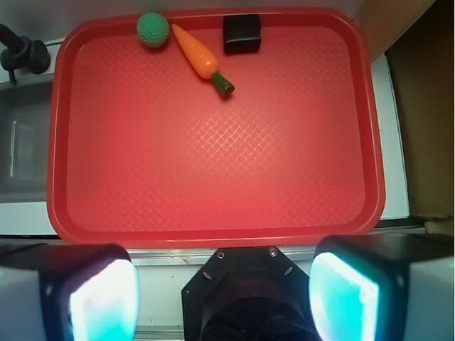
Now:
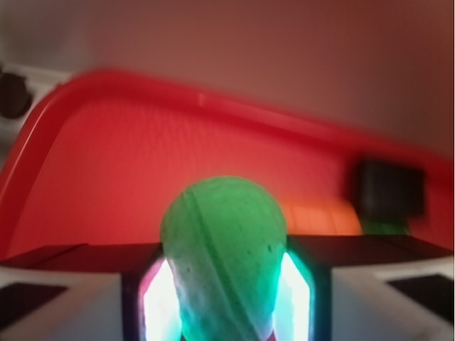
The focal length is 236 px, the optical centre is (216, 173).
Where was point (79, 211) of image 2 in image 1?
[90, 90]
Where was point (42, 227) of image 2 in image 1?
[74, 104]
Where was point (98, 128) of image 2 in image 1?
[86, 47]
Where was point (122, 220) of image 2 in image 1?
[114, 87]
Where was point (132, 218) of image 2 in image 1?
[119, 84]
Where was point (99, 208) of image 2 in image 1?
[101, 85]
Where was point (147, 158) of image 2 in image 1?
[117, 53]
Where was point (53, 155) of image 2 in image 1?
[67, 68]
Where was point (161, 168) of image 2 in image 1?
[126, 56]
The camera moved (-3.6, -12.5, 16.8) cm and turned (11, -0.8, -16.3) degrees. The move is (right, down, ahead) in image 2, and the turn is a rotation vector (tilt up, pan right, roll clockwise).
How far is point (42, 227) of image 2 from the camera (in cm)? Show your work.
In image 1: (74, 104)
Lens distortion: too large to triangulate
Estimated depth ≈ 16.7 cm
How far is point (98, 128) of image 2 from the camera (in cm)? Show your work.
In image 1: (86, 47)
Lens distortion: too large to triangulate
Estimated depth ≈ 18.9 cm
